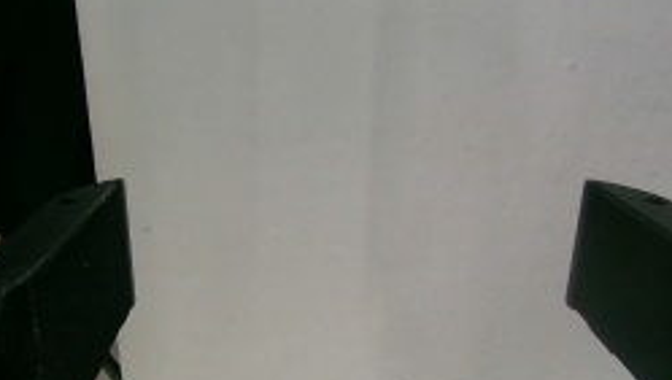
[request] What depth does the camera see the point at x=419, y=243 at? Answer in inches.
[reply] ~8.5 inches.
[request] Compute the depth of the point at x=257, y=28 in camera coordinates. Answer in inches.
[reply] ~8.0 inches.
[request] In this picture, how far from the camera is the point at x=470, y=146? Answer in inches.
[reply] ~8.0 inches.
